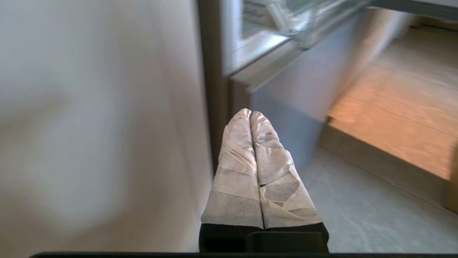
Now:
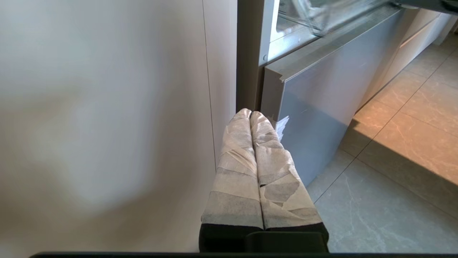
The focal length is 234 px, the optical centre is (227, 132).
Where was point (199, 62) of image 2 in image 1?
[158, 79]
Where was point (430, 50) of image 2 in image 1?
[393, 44]
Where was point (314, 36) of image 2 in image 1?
[280, 40]
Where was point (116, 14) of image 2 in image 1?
[46, 37]
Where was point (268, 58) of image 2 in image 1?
[232, 68]
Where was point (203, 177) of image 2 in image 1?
[178, 195]
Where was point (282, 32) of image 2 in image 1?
[245, 40]
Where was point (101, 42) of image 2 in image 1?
[32, 70]
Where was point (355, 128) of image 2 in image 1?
[330, 124]
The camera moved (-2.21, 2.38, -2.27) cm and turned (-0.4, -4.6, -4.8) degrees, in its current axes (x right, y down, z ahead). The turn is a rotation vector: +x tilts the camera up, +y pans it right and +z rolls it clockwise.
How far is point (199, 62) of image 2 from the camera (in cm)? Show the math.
In image 1: (158, 79)
Lens distortion: small
Corrected for the turn = (158, 79) rotated by (0.4, 4.6, 4.8) degrees = (182, 74)
Shift in x = 182 − 199 = -17 px
Pixels from centre = 182 − 227 = -45 px
Depth = (focal length × move right − pixels from centre × move ahead) ÷ shift = (234 × (-2.21) − (-45) × (-2.27)) ÷ (-17) = (-517.14 − 102.15) ÷ (-17) = -619.29 ÷ (-17) = 36.4 cm
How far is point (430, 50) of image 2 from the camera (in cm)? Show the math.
In image 1: (393, 44)
Lens distortion: small
Corrected for the turn = (393, 44) rotated by (0.4, 4.6, 4.8) degrees = (431, 52)
Shift in y = 52 − 50 = 2 px, too small to triangulate
Estimated depth ≈ 210.4 cm
